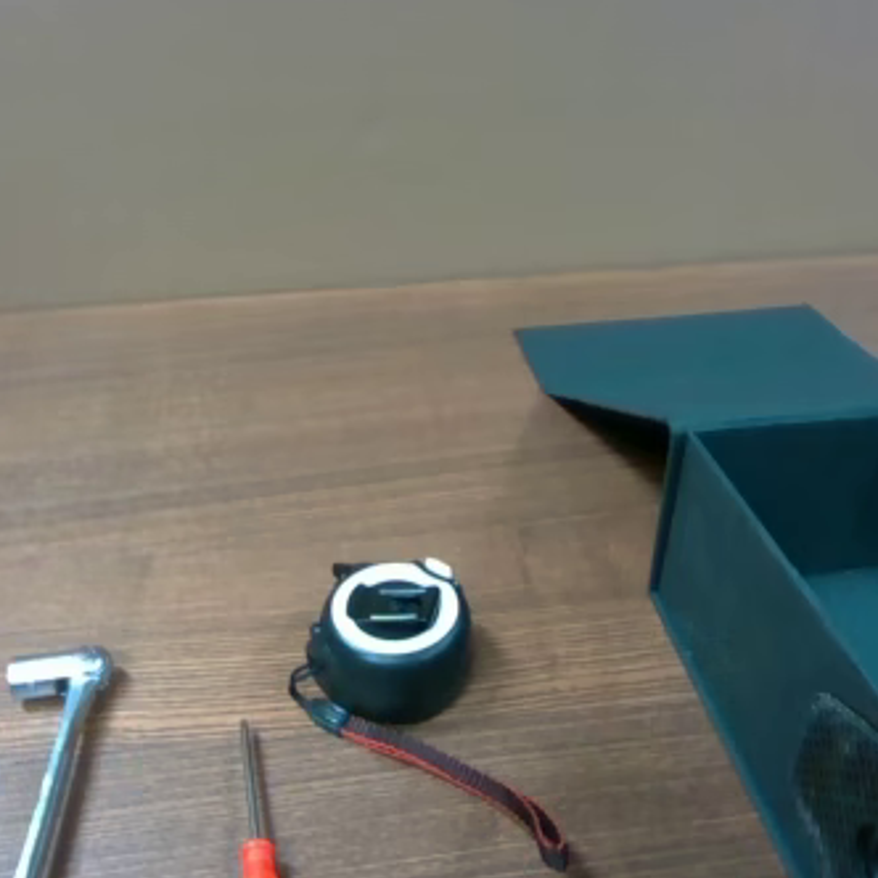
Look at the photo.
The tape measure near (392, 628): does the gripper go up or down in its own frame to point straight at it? It's down in the gripper's frame.
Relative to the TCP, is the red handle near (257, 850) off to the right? no
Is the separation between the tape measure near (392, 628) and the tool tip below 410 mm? yes
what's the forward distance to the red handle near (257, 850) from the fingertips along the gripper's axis Still 9.8 cm.
